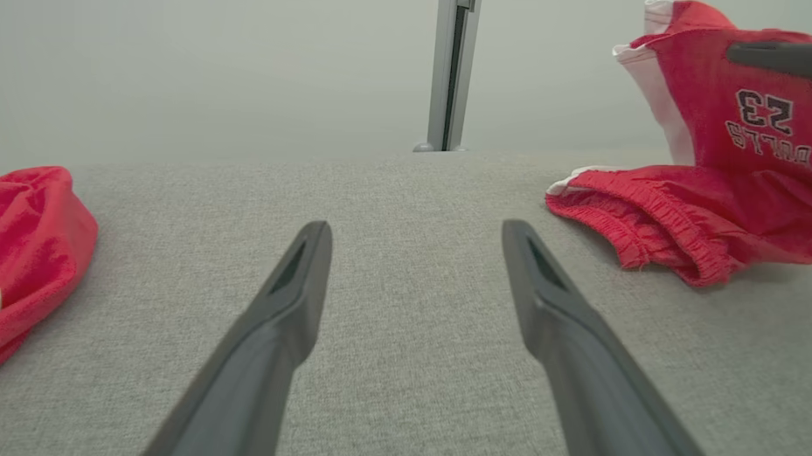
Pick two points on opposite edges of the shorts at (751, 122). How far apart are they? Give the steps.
Physical size ≈ 15.6 cm
Endpoints: (679, 276), (794, 32)
Apparent size = √((794 − 679)² + (276 − 32)²) = 270 px
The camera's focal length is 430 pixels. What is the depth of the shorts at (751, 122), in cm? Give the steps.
Distance = focal length × physical size ÷ apparent size = 430 × 15.6 ÷ 270 = 24.8 cm
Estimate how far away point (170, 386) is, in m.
0.19
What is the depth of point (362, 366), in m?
0.21
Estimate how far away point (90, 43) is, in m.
0.60
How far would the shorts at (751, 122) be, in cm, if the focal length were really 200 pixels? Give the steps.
Distance = focal length × physical size ÷ apparent size = 200 × 15.6 ÷ 270 = 11.6 cm
